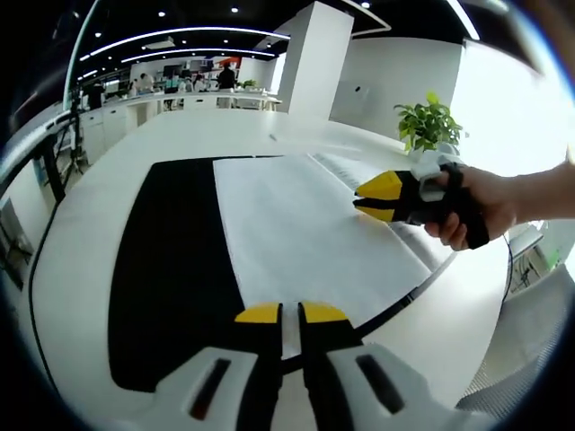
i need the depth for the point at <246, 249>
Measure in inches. 6.3 in
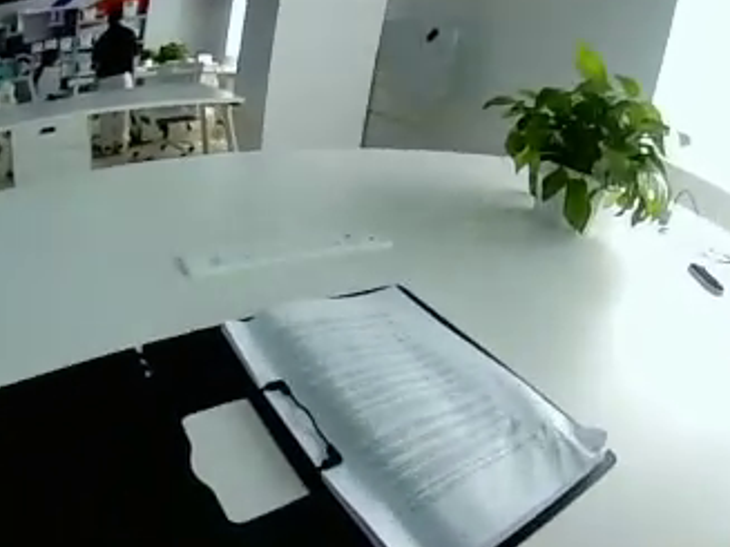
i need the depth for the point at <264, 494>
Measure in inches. 10.9 in
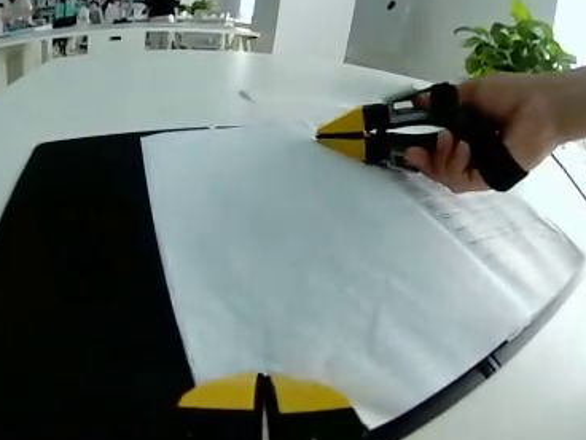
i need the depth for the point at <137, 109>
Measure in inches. 14.4 in
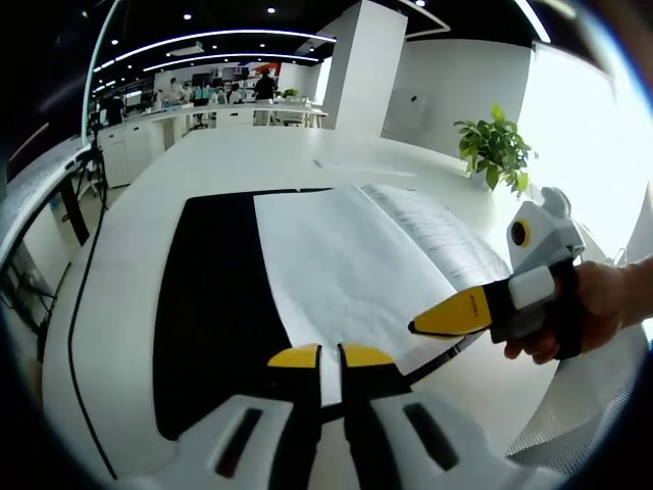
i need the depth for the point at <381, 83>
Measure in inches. 89.4 in
